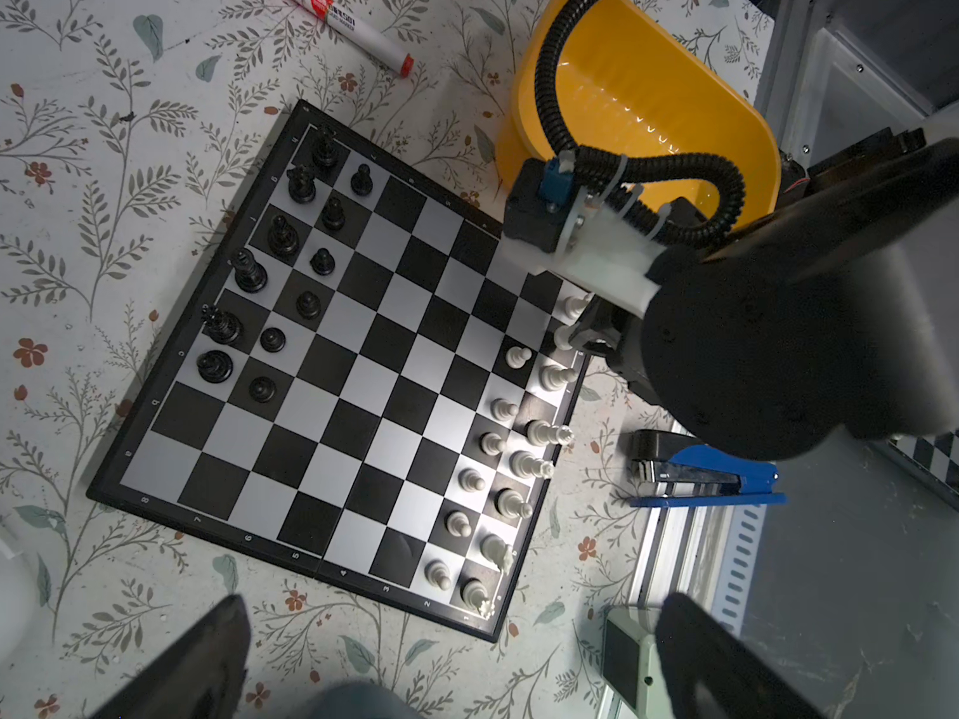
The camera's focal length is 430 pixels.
To hold on to the blue stapler for as long as possible while panning, which way should the camera go, right or left? right
Does moving the floral cloth at 56,129 to the image centre require decreasing its x-coordinate? no
Scanning sideways across the image, starting from which edge, left or right, would the blue stapler turn up later? left
